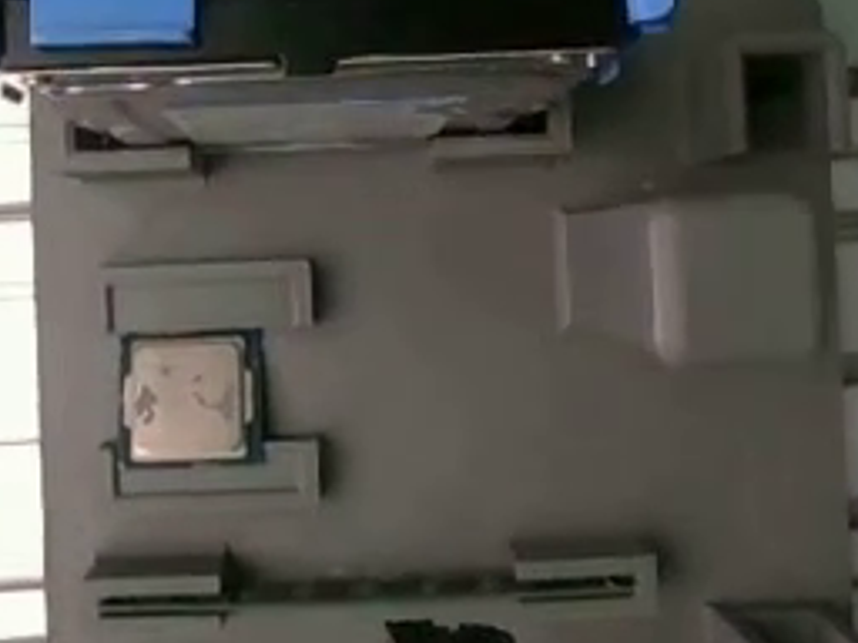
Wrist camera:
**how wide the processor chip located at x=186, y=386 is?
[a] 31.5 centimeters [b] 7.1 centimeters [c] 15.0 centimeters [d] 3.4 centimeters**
[d]

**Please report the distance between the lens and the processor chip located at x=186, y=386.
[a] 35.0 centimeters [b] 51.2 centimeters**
[a]

